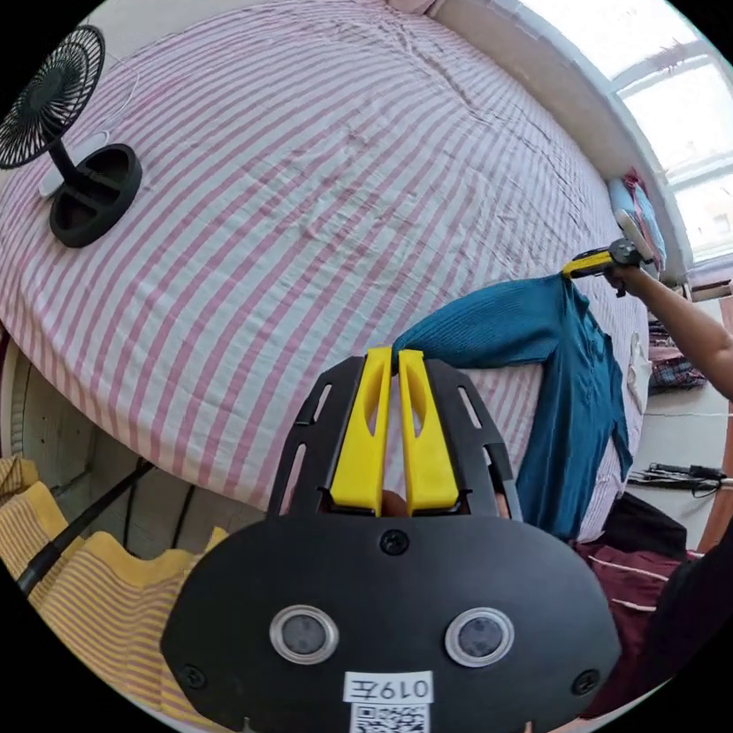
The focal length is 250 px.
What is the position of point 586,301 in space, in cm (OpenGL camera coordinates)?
(75.8, 21.7, -63.5)

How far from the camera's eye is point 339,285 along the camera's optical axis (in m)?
0.400

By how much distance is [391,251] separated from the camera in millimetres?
427

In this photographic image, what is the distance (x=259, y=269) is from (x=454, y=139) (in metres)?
0.660

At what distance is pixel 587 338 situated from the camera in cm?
66.5

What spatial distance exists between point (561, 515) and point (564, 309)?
698 millimetres

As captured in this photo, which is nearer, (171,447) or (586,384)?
(171,447)

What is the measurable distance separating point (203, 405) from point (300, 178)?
16.33 inches

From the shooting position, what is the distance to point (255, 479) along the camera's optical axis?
34.2 centimetres

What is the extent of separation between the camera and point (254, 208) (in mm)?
345

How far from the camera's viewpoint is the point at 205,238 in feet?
1.042

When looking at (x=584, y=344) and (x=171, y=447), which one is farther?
(x=584, y=344)

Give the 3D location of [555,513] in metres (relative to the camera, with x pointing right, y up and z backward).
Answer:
(0.552, -0.452, -0.539)

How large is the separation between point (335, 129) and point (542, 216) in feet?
2.376

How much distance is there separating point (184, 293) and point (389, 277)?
34.0 centimetres

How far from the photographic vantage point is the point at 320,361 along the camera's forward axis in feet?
1.257

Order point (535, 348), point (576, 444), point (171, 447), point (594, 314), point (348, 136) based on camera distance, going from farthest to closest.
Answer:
point (594, 314), point (576, 444), point (535, 348), point (348, 136), point (171, 447)

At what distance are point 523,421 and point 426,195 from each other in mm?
589

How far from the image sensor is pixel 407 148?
0.445 meters

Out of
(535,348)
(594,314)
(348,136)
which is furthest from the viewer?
(594,314)

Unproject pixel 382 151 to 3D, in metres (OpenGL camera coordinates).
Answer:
(0.027, 0.470, -0.424)

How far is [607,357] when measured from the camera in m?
0.742
